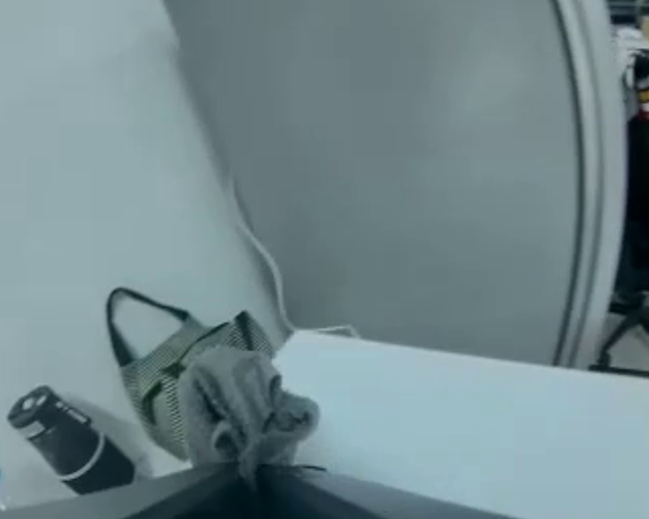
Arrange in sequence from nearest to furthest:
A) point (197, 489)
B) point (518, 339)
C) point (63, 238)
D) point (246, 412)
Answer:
point (197, 489) → point (246, 412) → point (63, 238) → point (518, 339)

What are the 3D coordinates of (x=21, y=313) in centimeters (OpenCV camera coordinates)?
(-39.0, 5.5, 27.3)

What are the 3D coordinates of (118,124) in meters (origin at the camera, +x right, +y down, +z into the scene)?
(-0.323, -0.239, 0.423)

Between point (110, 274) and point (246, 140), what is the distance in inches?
11.81

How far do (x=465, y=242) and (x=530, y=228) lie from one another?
9.1cm

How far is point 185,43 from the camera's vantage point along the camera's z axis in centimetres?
41.6

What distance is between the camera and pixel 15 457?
22.0 centimetres

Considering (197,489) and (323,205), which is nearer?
(197,489)

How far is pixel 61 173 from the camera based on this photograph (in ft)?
1.12

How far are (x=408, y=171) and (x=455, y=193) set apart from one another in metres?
0.07

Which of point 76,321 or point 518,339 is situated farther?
point 518,339

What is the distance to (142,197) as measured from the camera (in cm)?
45.5

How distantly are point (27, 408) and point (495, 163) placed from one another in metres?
0.65

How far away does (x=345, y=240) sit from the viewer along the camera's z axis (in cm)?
49.9

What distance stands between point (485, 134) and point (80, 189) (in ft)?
1.83

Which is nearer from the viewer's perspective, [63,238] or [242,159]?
[63,238]

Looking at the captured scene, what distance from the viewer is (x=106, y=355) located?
1.206 ft

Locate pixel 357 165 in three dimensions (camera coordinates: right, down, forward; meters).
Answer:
(0.049, -0.134, 0.443)

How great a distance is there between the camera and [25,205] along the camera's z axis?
292mm

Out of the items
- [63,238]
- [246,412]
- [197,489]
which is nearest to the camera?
[197,489]

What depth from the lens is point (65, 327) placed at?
32.3 cm

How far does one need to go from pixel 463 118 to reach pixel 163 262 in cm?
49.3

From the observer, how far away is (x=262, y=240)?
540mm
